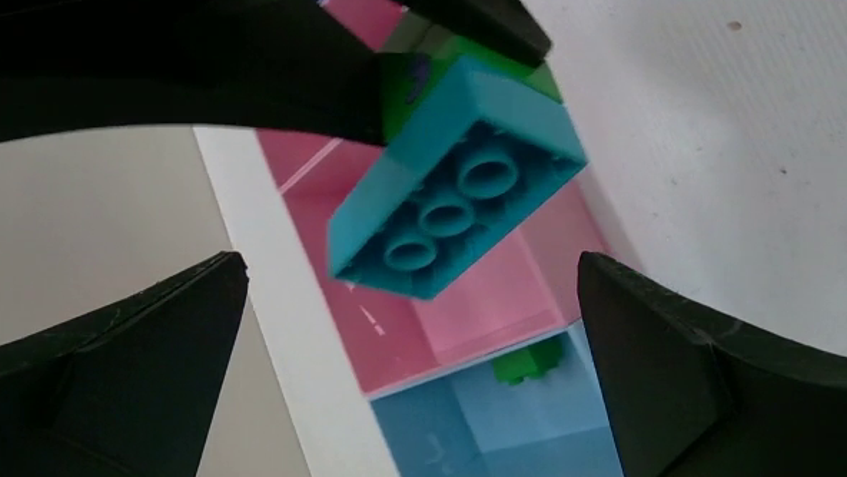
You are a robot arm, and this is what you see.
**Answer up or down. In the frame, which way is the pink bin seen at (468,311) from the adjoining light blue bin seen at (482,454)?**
Up.

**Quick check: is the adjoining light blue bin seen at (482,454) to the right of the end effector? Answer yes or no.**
Yes.

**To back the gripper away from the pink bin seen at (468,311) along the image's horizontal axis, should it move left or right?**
Left.

